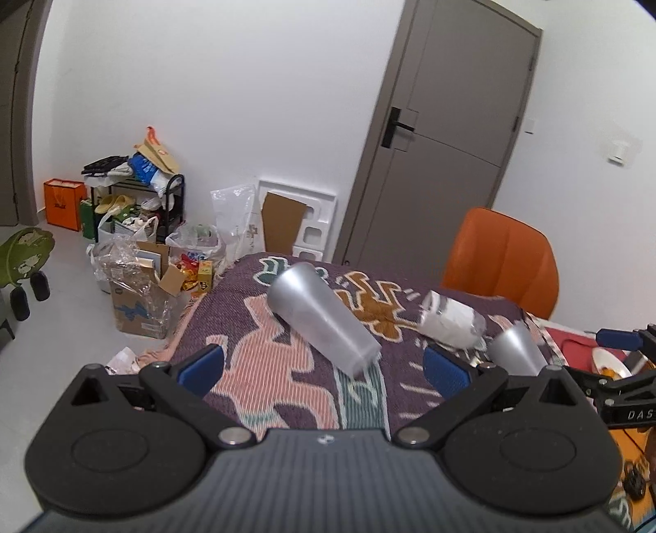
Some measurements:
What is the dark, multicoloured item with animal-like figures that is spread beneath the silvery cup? A patterned cloth
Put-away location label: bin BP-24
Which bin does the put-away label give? Bin BP-24
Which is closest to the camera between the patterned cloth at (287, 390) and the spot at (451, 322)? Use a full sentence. Of the patterned cloth at (287, 390) and the spot at (451, 322), nearest the camera position is the patterned cloth.
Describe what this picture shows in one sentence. A black gripper with blue-tipped fingers faces a table covered in a patterned cloth with toppled cups on it, with an orange chair, grey doors and a cluttered shoe rack in the room behind.
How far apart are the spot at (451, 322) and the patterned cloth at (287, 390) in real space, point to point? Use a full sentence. Measured point to point, the spot at (451, 322) and the patterned cloth at (287, 390) are 26.0 cm apart.
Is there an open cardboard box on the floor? Yes, an open cardboard box is on the floor.
